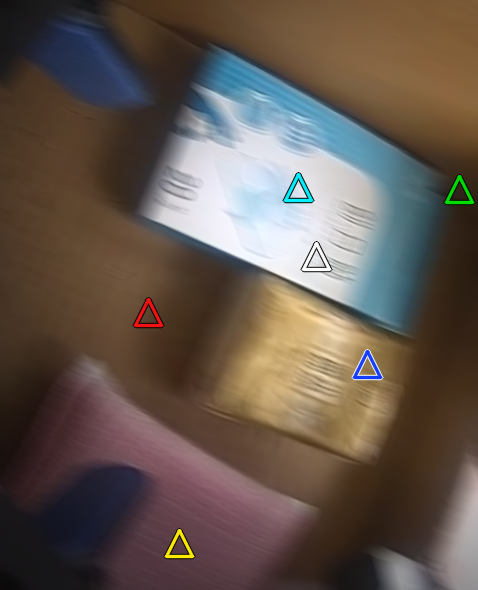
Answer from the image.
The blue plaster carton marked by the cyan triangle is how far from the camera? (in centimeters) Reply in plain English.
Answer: Close to 23.4 cm.
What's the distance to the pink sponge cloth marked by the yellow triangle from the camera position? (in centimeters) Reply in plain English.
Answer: Close to 22.2 cm.
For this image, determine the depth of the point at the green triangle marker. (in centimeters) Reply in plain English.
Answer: Somewhere near 27.2 cm.
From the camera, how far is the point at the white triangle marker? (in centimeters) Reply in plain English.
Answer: About 23.9 cm.
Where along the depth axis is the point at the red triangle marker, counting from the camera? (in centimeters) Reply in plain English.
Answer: Approximately 24.5 cm.
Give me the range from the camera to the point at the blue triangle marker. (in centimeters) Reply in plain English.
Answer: Its depth is about 24.9 cm.
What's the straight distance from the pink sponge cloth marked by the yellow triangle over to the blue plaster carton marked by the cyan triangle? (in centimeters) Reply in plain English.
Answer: Straight line: 14.0 cm.
